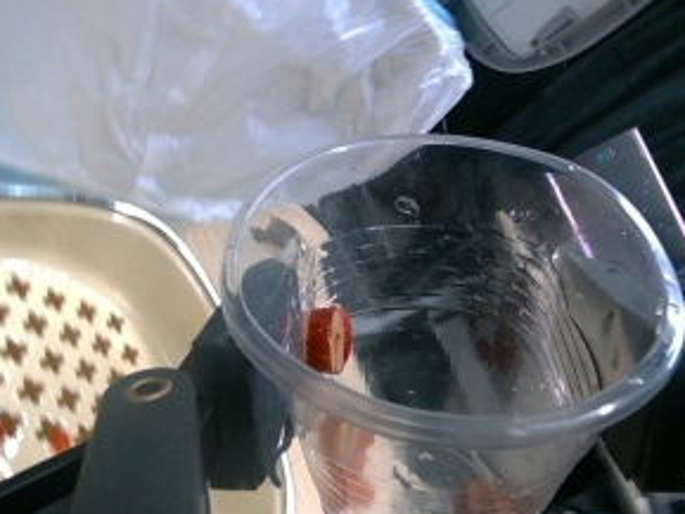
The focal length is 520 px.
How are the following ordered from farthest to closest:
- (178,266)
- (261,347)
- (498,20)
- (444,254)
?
(498,20), (178,266), (444,254), (261,347)

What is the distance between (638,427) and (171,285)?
16.1 centimetres

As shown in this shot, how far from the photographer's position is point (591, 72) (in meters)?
2.358

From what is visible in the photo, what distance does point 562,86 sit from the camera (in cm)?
234.3

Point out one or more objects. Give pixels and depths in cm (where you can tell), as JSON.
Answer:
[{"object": "clear cup", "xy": [451, 330]}, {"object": "strainer bowl", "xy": [119, 228], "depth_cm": 17.9}]

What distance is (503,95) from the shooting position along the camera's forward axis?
2.141 metres

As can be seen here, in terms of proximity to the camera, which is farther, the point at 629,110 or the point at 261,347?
the point at 629,110

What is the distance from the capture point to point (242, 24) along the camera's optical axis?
194mm

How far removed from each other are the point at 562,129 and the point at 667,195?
64.2 centimetres

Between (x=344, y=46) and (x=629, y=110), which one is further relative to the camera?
(x=629, y=110)

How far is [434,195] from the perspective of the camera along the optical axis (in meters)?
0.121

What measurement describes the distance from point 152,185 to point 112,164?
0.068 ft

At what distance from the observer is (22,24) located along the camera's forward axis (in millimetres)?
216

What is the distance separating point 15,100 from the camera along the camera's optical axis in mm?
236

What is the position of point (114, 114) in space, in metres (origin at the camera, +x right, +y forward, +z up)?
(-0.097, 0.229, 0.061)

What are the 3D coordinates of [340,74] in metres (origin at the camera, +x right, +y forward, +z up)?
(-0.001, 0.224, 0.079)

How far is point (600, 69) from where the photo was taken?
2366mm

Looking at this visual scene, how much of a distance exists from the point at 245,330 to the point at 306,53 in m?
0.161
